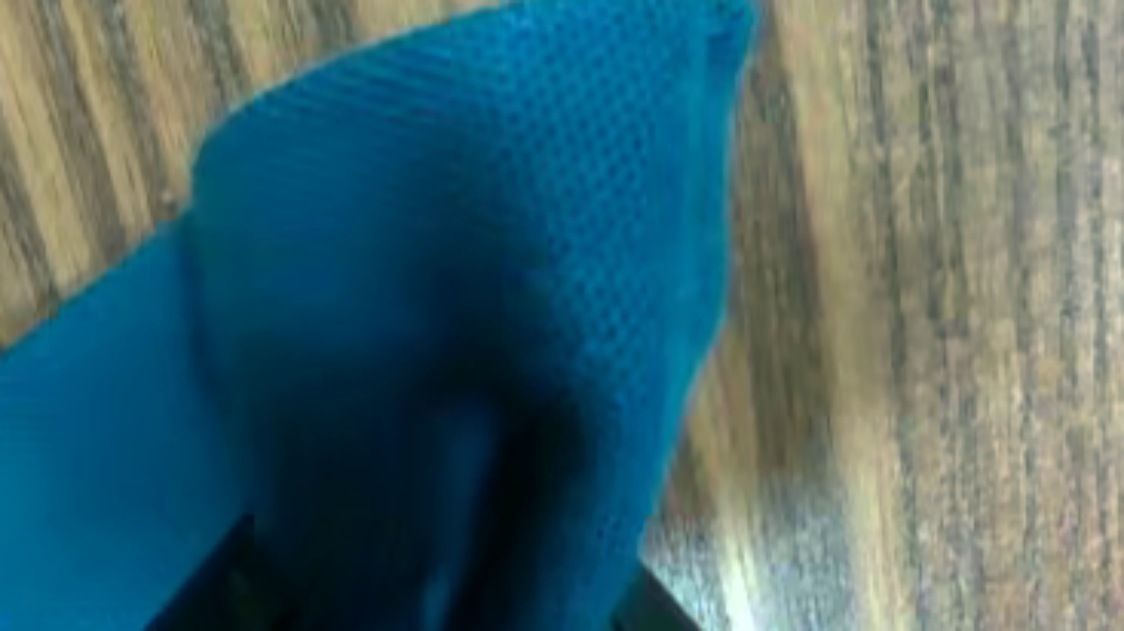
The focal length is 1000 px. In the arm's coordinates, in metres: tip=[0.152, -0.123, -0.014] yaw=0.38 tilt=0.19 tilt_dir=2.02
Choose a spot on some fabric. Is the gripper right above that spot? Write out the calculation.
Fabric: pixel (378, 362)
Spot straight below the gripper: (439, 529)
Gap right in the picture: about -0.004 m
Gap up in the picture: about 0.023 m
Picture right, in the arm's axes = (cos(yaw), sin(yaw)) = (cos(0.38), sin(0.38)) = (0.929, 0.371)
Picture up, in the arm's axes = (-sin(yaw), cos(yaw)) = (-0.371, 0.929)
Move = gap right * picture right + gap up * picture up = -0.004 * (0.929, 0.371) + 0.023 * (-0.371, 0.929) = (-0.012, 0.020) m
Target = tip + move = (0.152, -0.123) + (-0.012, 0.020) = (0.140, -0.103) m
Length of the move = sqrt((-0.012)^2 + 0.020^2) = 0.023 m
Lined up (within 0.02 m)? 0.023 >= 0.02, so no
